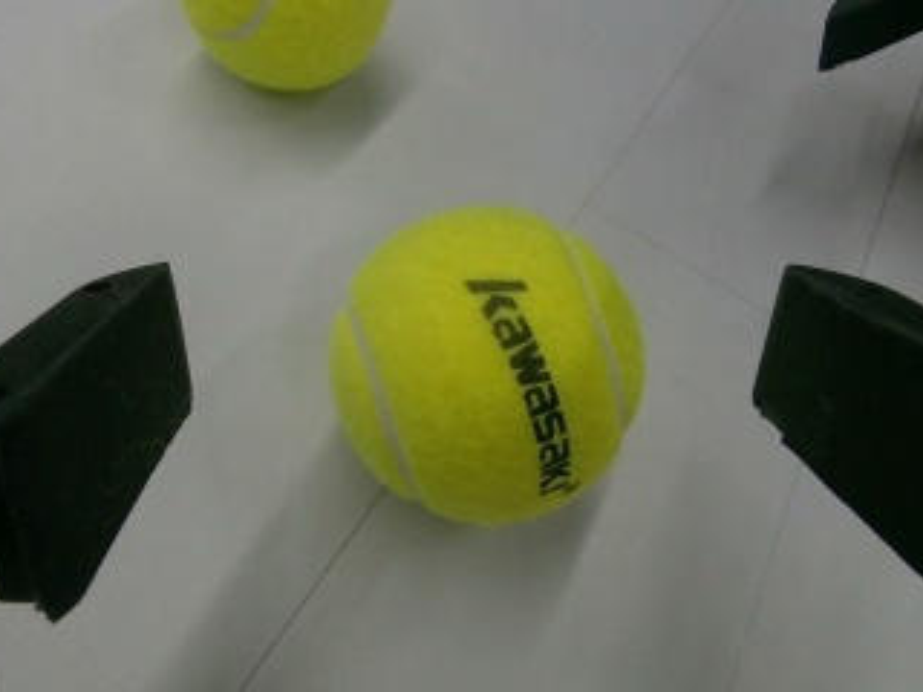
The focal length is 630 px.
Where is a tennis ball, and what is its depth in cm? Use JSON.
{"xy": [488, 361], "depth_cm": 10.6}
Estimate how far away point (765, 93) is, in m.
0.262
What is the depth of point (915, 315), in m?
0.075
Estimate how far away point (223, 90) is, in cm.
21.1
